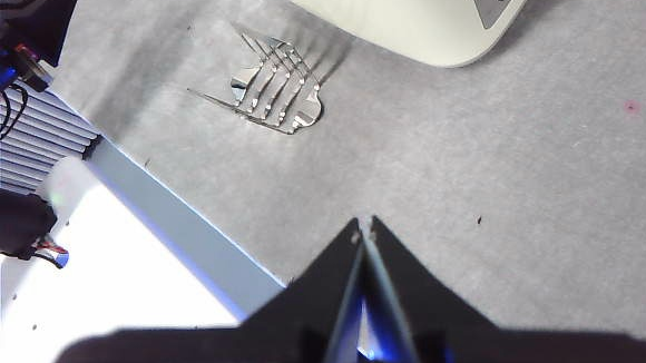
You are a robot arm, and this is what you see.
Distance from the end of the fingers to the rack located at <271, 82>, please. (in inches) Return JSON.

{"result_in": 15.0}

